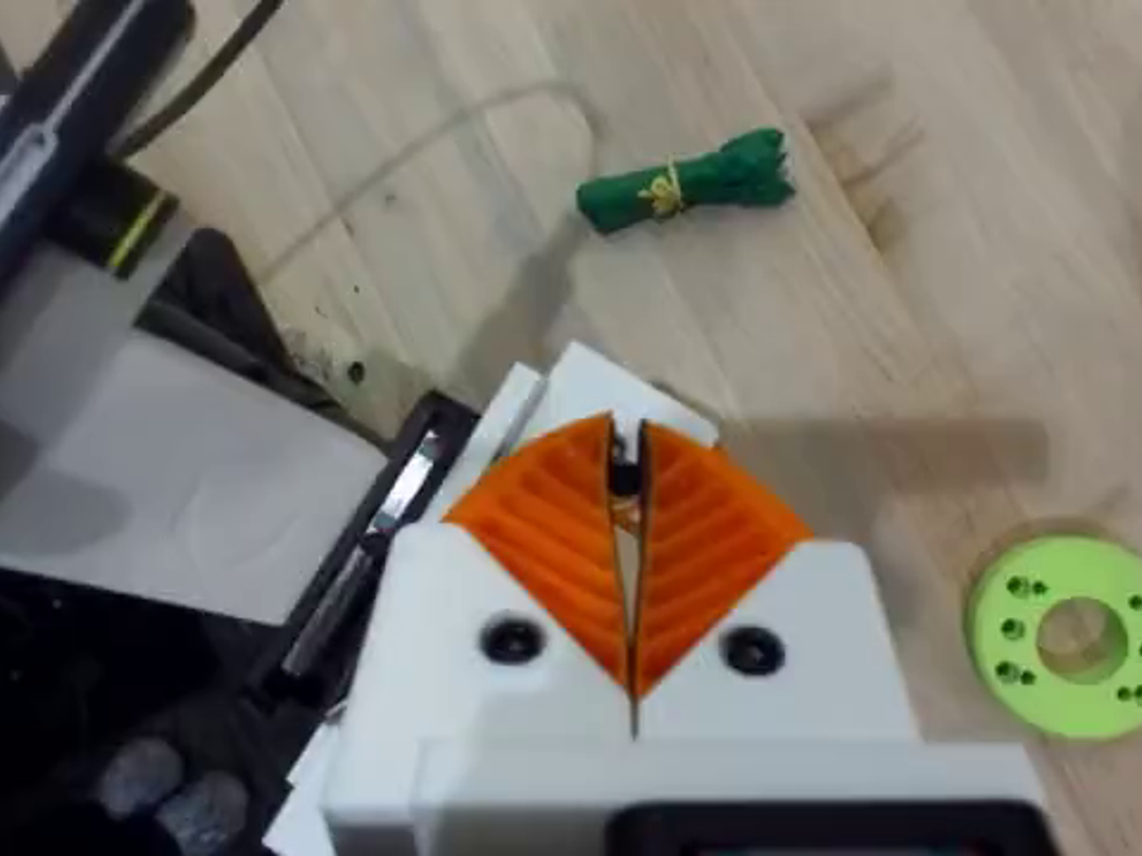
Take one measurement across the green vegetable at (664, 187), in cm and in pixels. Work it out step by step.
True span ≈ 10.1 cm
Edges: (576, 205), (786, 163)
Apparent span = √((786 − 576)² + (205 − 163)²) = 214 px
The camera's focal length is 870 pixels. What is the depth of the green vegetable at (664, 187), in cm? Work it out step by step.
Depth = focal length × true span / apparent span = 870 × 10.1 / 214 = 41.1 cm
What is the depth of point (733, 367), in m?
0.43
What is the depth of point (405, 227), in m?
0.46
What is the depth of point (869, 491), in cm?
41.7
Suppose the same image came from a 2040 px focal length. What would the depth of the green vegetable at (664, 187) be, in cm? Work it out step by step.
Depth = focal length × true span / apparent span = 2040 × 10.1 / 214 = 96.3 cm
